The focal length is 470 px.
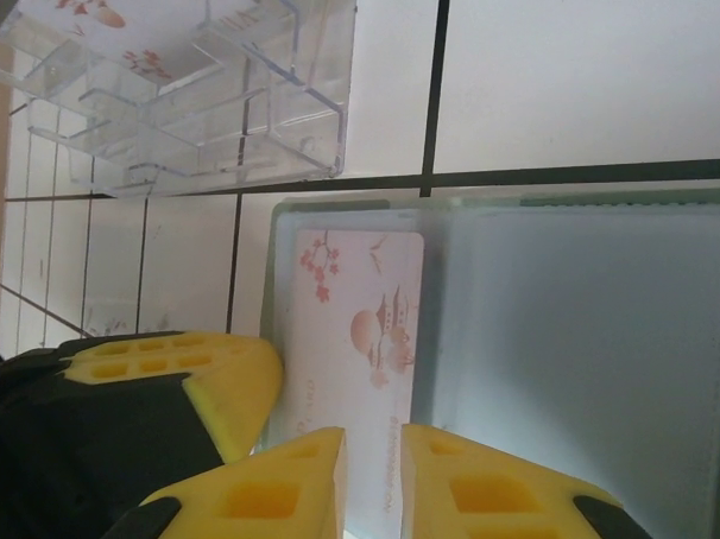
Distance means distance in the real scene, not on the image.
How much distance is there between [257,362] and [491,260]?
8.3 centimetres

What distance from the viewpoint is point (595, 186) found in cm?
10.6

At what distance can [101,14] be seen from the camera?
0.16m

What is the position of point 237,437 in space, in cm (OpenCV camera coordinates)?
(-3.7, 5.0, 14.0)

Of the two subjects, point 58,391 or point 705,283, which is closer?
point 705,283

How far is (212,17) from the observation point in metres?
0.15

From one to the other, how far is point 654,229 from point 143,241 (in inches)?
10.31

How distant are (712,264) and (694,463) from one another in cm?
3.8

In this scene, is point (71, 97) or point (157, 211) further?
point (71, 97)

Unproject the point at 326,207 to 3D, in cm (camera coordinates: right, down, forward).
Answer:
(-1.2, -2.2, 16.7)

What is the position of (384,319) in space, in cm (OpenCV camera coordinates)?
(0.7, 1.4, 13.3)

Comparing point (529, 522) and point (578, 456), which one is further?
point (578, 456)

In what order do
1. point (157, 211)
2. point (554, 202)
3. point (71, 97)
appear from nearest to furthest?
point (554, 202) → point (157, 211) → point (71, 97)

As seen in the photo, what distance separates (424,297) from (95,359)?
10.6 cm

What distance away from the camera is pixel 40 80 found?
0.45 metres

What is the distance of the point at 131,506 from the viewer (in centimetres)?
12.9

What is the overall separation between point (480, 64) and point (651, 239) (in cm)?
6.6

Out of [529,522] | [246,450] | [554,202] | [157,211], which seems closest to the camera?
[529,522]

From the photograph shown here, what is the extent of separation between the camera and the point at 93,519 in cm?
12.8

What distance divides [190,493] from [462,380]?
74 mm

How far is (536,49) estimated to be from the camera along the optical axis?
0.12 m

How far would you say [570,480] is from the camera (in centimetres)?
6.7

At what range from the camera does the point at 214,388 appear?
13.5 centimetres
